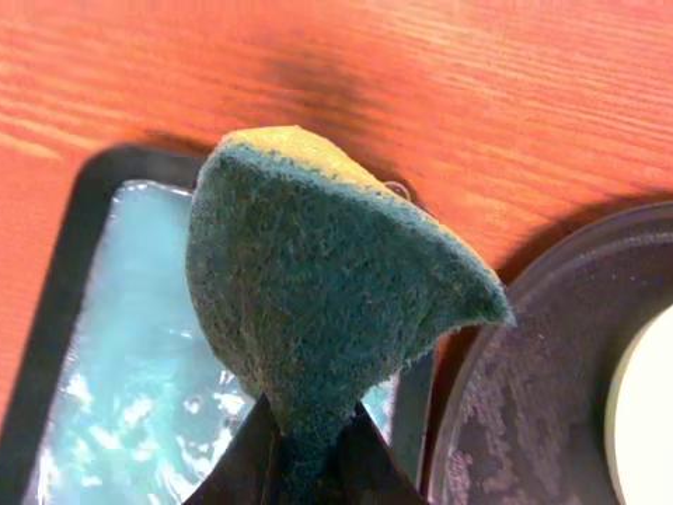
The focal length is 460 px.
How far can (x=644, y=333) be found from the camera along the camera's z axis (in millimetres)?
287

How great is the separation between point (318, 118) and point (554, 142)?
6.14 inches

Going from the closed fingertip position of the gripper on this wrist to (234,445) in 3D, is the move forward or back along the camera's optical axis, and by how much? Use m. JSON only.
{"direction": "back", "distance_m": 0.027}

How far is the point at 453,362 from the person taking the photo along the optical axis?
26.6cm

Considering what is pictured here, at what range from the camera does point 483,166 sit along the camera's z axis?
29.6 centimetres

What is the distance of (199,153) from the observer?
0.872 feet

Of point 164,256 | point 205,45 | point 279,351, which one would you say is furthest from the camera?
point 205,45

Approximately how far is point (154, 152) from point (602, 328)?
279 millimetres

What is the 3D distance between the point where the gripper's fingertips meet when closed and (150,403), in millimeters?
169

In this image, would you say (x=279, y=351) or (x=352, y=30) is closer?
(x=279, y=351)

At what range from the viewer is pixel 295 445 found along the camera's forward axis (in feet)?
0.26

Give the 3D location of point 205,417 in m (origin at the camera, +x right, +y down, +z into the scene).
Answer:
(-0.069, 0.087, 0.235)

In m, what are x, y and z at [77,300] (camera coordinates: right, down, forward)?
(-0.136, 0.025, 0.229)

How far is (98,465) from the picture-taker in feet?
0.73

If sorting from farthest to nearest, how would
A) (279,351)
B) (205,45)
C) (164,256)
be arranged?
(205,45) > (164,256) > (279,351)

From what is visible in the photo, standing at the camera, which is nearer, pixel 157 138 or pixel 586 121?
pixel 157 138

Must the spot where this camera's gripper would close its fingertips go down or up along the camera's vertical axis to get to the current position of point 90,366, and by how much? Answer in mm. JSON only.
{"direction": "down", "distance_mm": 26}

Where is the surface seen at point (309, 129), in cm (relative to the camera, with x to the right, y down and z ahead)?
(-1.7, -7.5, 28.0)

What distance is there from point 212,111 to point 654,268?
29.1 cm

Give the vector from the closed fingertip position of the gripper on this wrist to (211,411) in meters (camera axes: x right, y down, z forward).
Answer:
(-0.060, 0.050, 0.142)

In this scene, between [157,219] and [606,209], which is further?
[606,209]

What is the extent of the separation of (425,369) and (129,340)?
15.9 cm

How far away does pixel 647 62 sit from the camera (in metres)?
0.33

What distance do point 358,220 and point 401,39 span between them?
0.27m

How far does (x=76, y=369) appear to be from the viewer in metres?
0.23

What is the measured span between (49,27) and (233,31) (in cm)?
11.1

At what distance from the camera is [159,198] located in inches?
9.91
